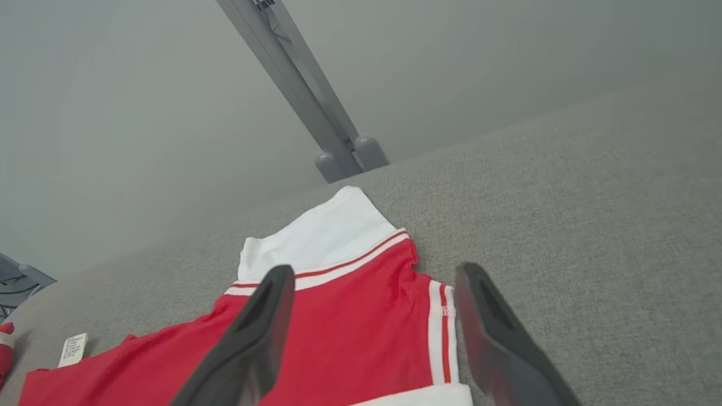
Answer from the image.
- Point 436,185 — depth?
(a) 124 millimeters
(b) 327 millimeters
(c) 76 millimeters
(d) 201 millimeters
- (b) 327 millimeters
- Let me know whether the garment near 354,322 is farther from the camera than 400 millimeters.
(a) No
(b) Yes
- (a) No
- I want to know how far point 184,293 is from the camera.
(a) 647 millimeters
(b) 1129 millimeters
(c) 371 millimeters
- (c) 371 millimeters
